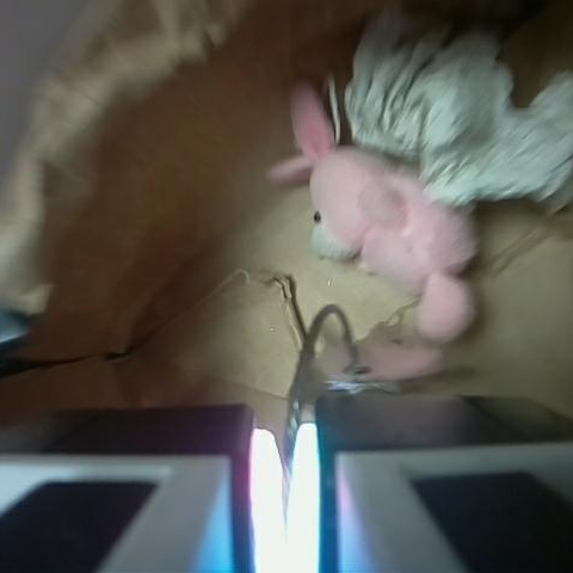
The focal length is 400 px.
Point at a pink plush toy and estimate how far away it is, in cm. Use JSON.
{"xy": [375, 214], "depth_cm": 12.9}
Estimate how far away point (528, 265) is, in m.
0.14
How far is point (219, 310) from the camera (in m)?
0.19
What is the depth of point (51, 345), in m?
0.15
